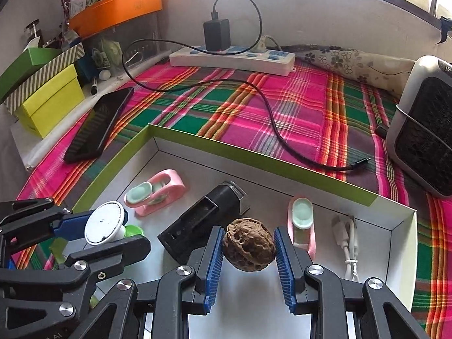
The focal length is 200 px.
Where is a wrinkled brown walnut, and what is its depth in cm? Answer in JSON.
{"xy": [248, 244], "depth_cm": 10.3}
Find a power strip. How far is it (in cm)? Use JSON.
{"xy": [232, 57], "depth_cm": 31.0}
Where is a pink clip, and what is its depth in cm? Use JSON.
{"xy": [155, 191], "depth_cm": 14.0}
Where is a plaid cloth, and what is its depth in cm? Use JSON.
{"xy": [297, 102], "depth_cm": 24.7}
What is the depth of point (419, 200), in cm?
15.4
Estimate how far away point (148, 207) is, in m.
0.149
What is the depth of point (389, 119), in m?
0.242
